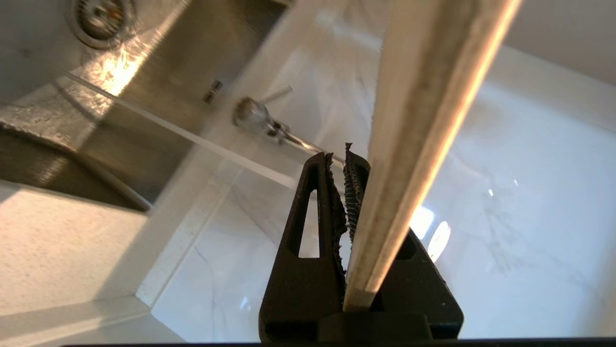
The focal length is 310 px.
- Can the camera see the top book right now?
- no
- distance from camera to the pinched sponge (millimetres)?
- I can't see the pinched sponge here.
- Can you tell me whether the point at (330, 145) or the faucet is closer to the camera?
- the faucet
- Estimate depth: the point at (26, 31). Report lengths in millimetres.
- 432 mm
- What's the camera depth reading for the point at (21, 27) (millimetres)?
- 425 mm
